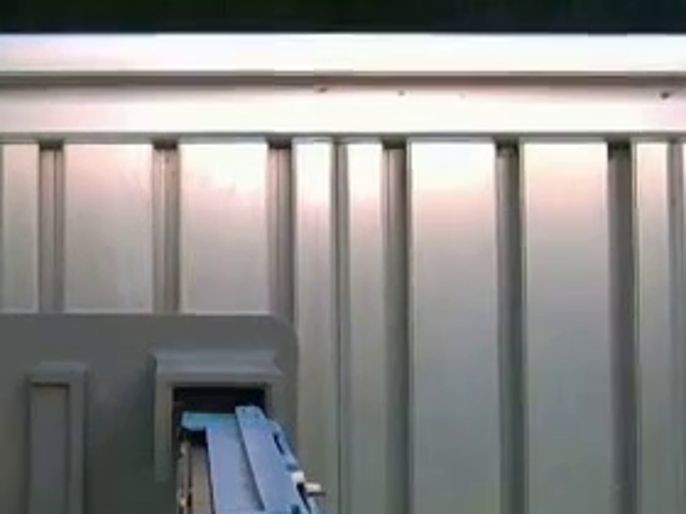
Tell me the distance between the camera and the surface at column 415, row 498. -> 34.4 cm
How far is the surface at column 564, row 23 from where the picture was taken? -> 122.1 cm
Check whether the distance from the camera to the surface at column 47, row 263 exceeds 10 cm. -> yes
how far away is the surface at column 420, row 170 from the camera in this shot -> 34.5 cm
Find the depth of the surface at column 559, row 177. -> 35.3 cm
